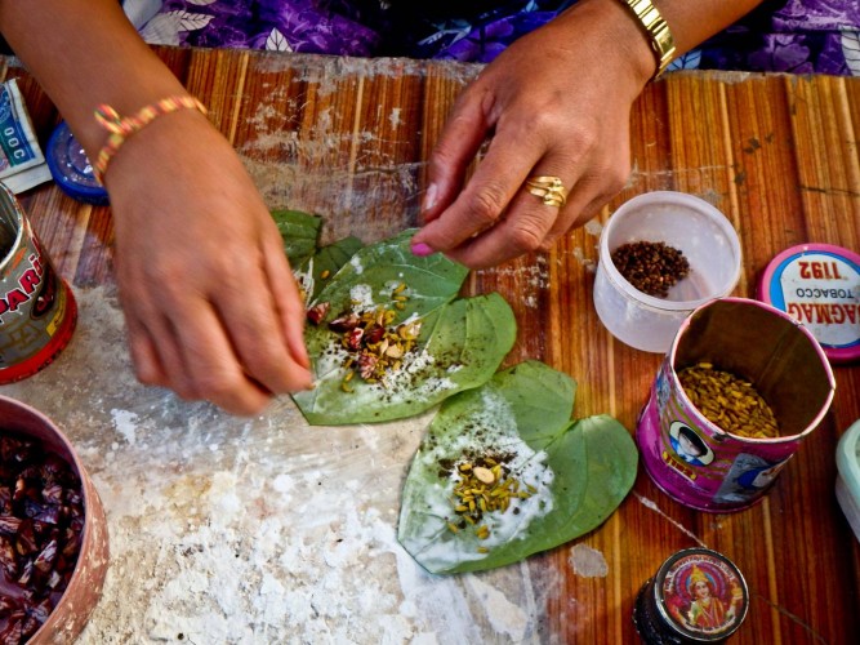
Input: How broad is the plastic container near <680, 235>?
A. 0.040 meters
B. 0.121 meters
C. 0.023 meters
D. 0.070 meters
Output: D
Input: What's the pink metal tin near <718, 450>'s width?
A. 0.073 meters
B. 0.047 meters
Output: A
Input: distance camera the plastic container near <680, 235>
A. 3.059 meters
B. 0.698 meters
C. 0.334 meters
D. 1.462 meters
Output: B
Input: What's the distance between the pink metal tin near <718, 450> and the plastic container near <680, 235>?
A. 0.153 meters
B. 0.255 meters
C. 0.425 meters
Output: A
